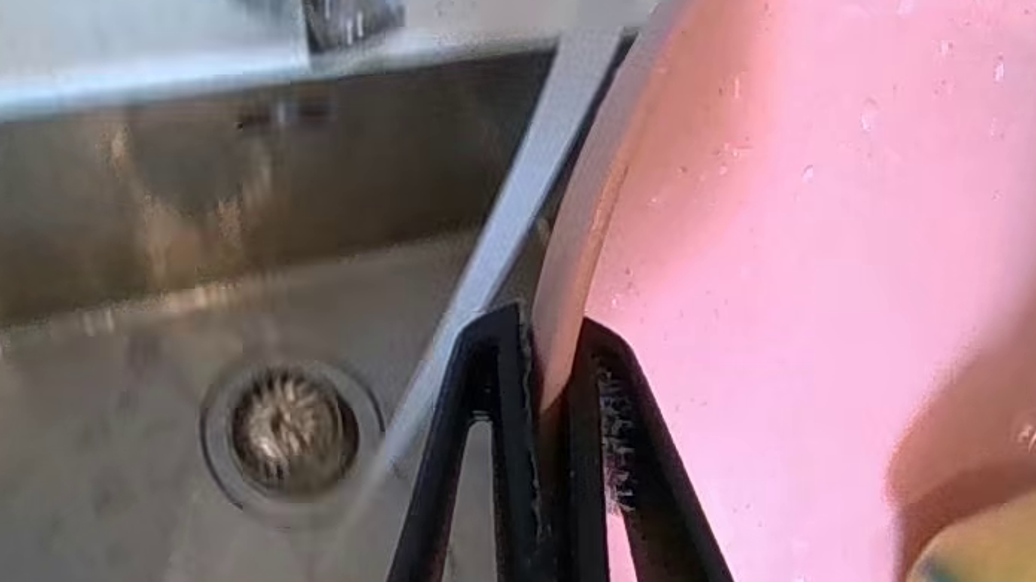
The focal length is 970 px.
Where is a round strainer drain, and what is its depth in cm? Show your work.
Pixel: (291, 414)
Edge pixels: (231, 499), (334, 366)
Apparent span = √((334 − 231)² + (499 − 366)²) = 168 px
Physical span ≈ 11.3 cm
Depth = focal length × physical span / apparent span = 970 × 11.3 / 168 = 65.2 cm
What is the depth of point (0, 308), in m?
0.561
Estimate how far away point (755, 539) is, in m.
0.174
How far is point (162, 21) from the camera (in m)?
0.462
